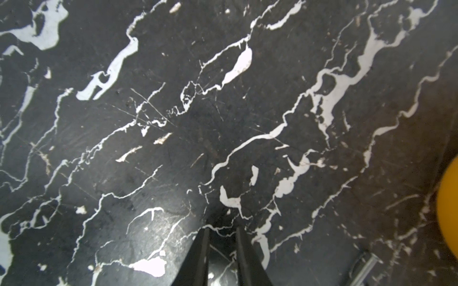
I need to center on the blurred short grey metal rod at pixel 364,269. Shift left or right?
I'm going with right.
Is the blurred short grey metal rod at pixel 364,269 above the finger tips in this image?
No.
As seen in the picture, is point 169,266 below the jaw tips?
Yes.
